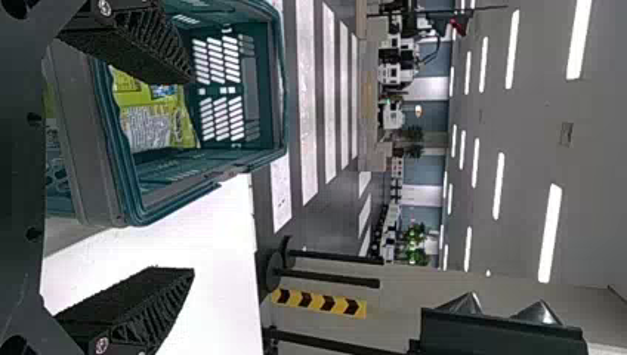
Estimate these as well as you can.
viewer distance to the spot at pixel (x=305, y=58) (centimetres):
326
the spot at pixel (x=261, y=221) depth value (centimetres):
249
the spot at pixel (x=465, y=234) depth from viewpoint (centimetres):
860
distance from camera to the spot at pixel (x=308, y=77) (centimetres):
339
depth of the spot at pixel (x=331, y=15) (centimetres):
420
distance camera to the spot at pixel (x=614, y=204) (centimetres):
261
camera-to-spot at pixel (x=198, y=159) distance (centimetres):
43
